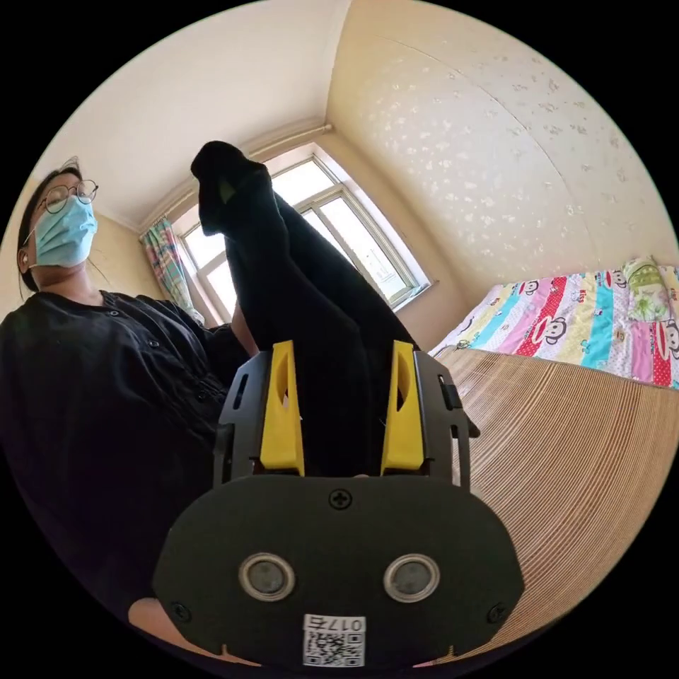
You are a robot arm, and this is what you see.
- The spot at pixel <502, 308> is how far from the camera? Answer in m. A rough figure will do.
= 1.0
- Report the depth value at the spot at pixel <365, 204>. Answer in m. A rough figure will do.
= 1.7
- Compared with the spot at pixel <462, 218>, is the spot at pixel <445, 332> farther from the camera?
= yes
